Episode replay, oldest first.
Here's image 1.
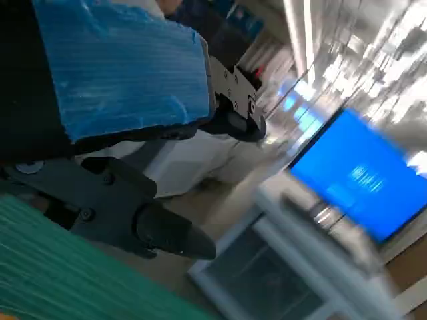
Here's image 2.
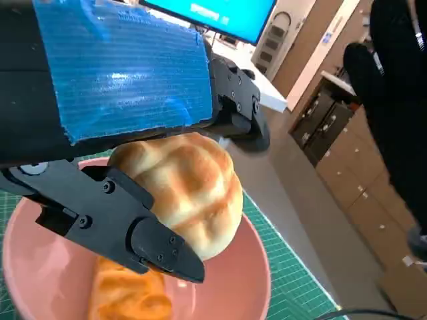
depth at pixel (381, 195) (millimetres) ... 2012
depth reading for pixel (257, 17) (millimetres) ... 1233
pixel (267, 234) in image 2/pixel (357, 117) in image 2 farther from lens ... pixel (357, 117) in image 2
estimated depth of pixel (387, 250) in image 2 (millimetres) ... 1874
